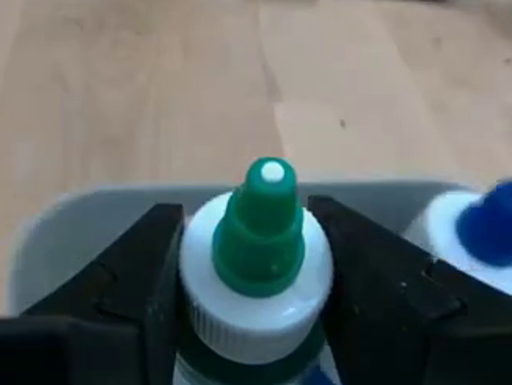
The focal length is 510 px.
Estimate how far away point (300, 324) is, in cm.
8.0
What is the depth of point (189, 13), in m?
0.32
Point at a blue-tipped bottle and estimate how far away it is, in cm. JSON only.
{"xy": [503, 225], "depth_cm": 10.2}
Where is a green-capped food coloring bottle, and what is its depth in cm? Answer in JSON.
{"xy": [259, 255], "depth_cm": 7.7}
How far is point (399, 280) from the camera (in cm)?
6.9
